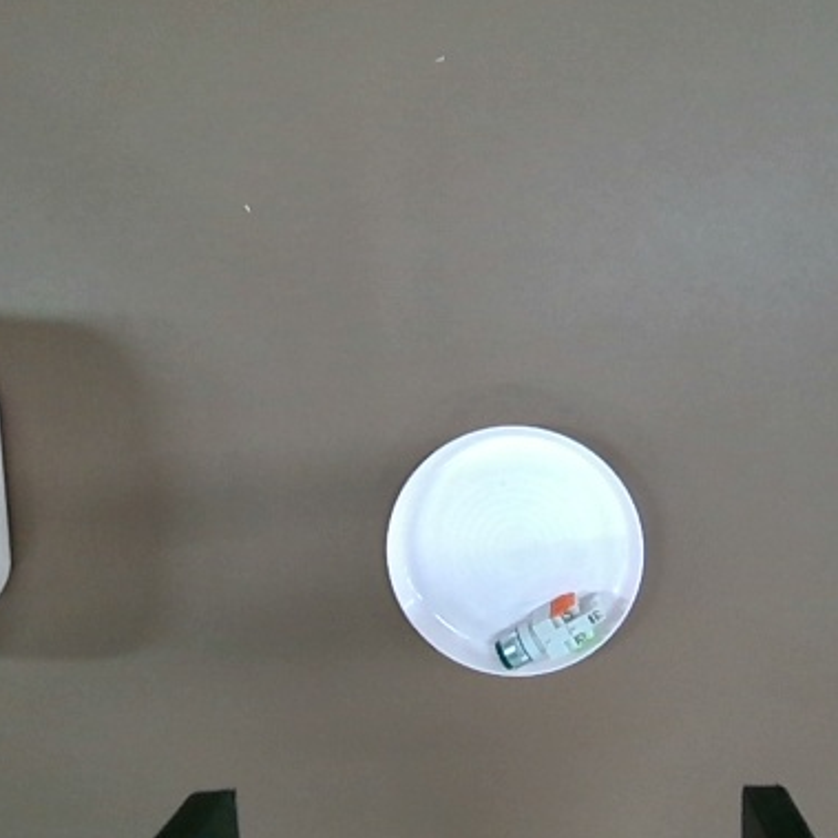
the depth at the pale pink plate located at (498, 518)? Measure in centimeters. I'd say 62.5 centimeters.
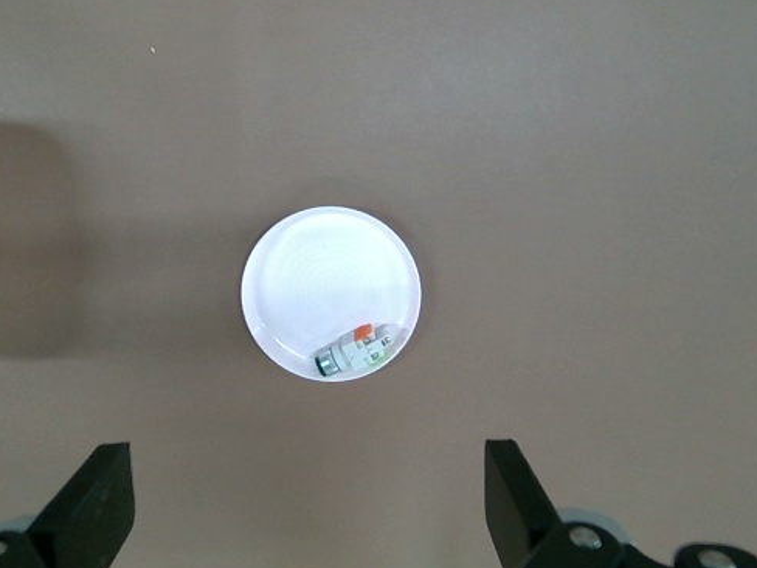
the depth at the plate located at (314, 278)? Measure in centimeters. I'd say 62.9 centimeters.
